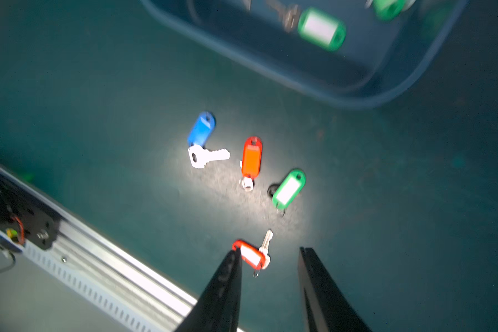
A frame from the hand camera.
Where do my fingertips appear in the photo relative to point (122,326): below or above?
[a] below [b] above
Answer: b
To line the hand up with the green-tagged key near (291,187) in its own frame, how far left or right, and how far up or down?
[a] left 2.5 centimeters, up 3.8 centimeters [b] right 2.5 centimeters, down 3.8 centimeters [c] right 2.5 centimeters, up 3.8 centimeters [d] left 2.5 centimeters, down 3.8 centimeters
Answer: b
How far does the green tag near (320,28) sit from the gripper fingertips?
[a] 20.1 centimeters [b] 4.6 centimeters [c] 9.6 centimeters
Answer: a
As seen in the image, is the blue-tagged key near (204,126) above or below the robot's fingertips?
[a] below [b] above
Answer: b
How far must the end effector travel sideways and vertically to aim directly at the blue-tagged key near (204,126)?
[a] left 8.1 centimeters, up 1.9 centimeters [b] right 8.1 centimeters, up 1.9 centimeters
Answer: a
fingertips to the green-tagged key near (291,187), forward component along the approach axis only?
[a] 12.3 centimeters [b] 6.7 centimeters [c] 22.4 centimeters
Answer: a
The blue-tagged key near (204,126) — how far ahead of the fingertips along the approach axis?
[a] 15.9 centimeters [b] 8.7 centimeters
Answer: a
